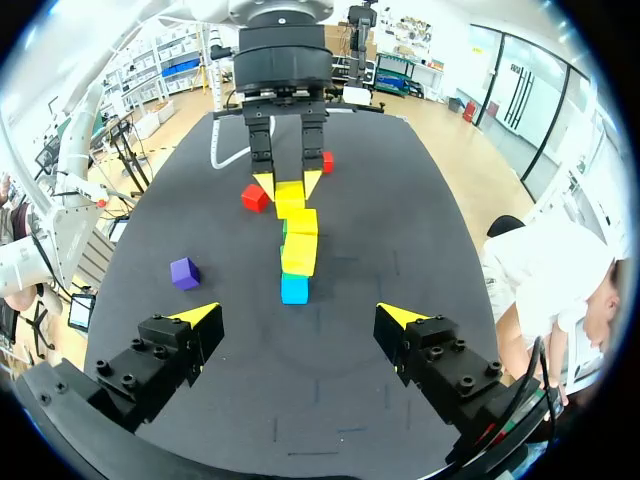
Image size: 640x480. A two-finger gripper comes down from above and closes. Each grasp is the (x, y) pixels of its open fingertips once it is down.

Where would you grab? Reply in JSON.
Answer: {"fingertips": [[277, 250], [325, 249]]}

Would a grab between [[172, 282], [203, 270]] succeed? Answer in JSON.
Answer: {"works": true}

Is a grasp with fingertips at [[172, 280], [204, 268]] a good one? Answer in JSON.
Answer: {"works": true}

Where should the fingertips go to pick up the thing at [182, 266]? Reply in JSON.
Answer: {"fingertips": [[178, 256], [198, 300]]}

